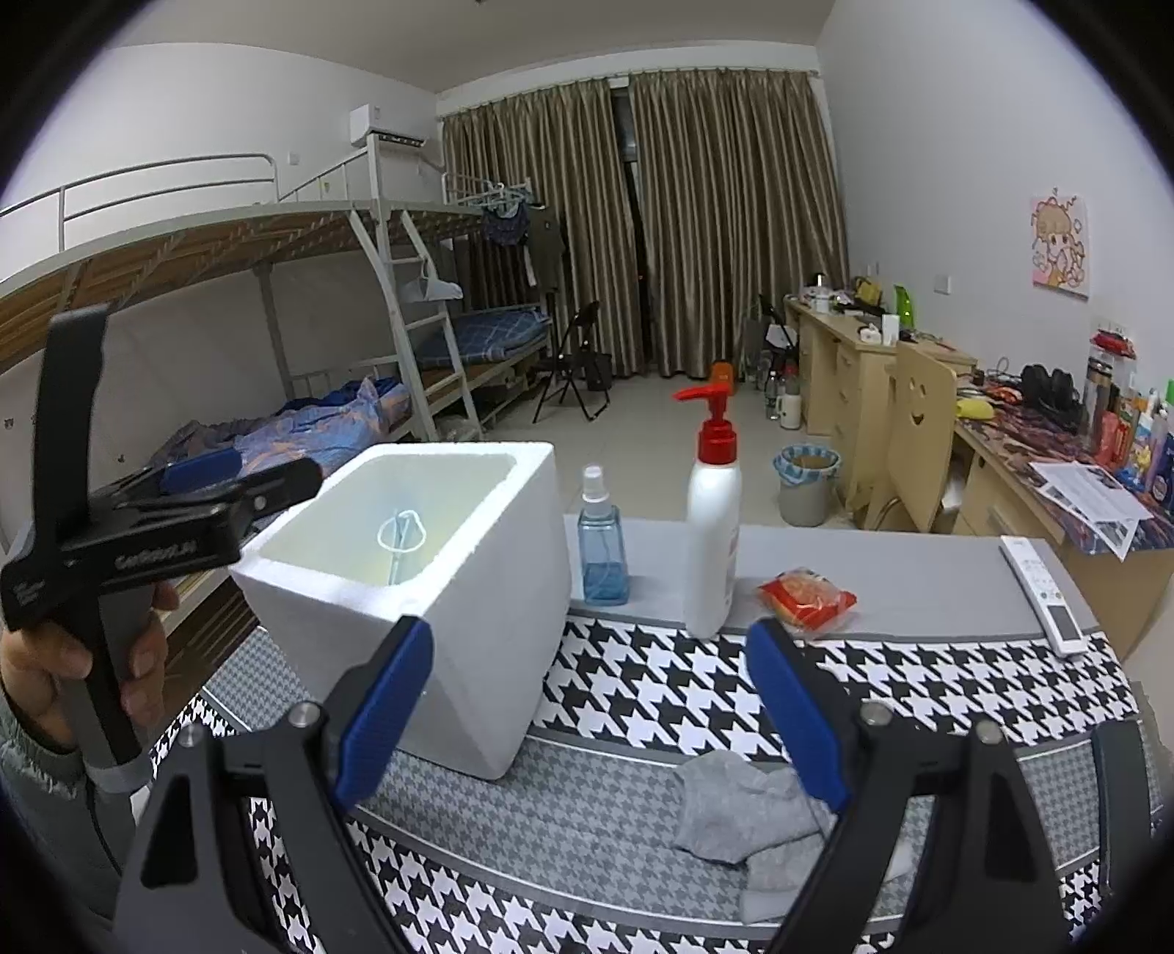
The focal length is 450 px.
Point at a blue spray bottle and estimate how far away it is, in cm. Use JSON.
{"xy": [604, 547], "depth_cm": 37.3}
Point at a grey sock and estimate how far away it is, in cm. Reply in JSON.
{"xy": [742, 808], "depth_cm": 19.7}
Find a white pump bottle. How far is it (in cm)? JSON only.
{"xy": [712, 544], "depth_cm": 29.9}
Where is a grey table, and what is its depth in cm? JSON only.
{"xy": [918, 573], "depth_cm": 36.2}
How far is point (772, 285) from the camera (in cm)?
307.6
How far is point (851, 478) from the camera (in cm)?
161.6
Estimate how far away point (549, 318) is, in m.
3.549
